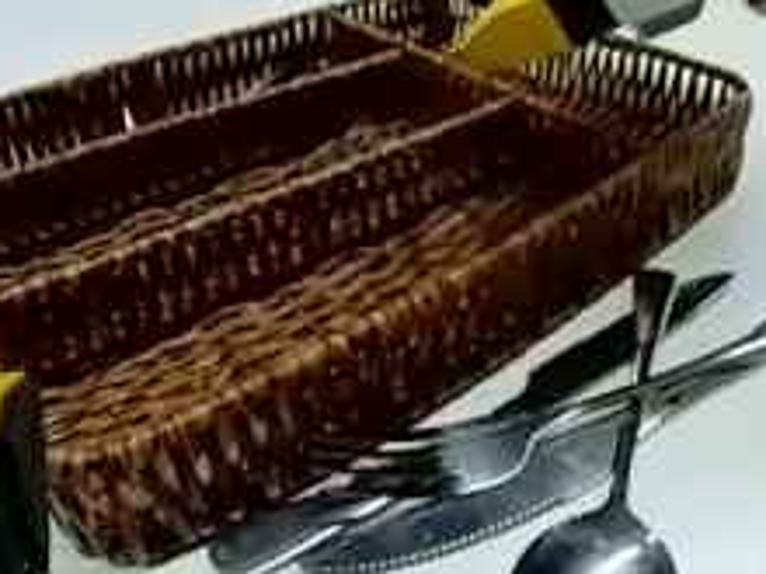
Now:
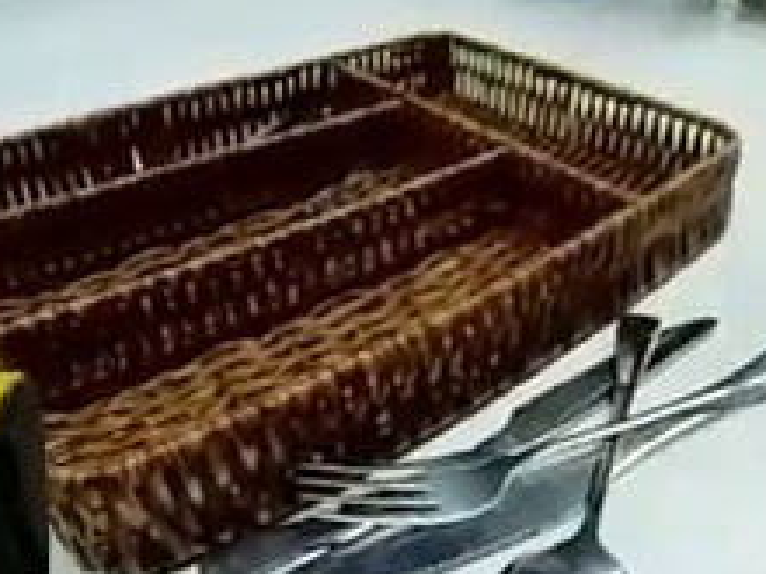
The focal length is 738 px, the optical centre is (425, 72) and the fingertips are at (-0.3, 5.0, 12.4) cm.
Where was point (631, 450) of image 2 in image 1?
[655, 412]
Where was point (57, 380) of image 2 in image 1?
[50, 353]
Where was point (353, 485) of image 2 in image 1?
[367, 456]
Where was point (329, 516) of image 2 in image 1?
[342, 491]
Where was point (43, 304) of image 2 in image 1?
[35, 271]
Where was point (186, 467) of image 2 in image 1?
[193, 444]
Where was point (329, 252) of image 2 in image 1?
[332, 208]
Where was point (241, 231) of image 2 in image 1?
[238, 189]
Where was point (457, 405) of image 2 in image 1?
[473, 367]
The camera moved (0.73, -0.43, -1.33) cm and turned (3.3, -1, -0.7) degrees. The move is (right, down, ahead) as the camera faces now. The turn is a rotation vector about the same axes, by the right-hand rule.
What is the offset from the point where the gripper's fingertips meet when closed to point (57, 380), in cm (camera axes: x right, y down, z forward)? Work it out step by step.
Match in image 1: (50, 353)
Lens distortion: too large to triangulate
Depth by eye ≈ 22.6 cm
Right of the camera ≈ -13.4 cm
Down from the camera ≈ 11.2 cm
Offset = (right, down, depth) - fingertips = (-13.4, 11.2, 22.6) - (-0.3, 5.0, 12.4) = (-13.1, 6.2, 10.2) cm
Would closing now pinch that exact spot? no
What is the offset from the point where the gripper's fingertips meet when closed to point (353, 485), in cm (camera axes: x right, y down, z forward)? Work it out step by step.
Match in image 1: (367, 456)
Lens distortion: too large to triangulate
Depth by eye ≈ 21.1 cm
Right of the camera ≈ -2.3 cm
Down from the camera ≈ 13.4 cm
Offset = (right, down, depth) - fingertips = (-2.3, 13.4, 21.1) - (-0.3, 5.0, 12.4) = (-2.0, 8.4, 8.7) cm
Would closing now pinch that exact spot? no
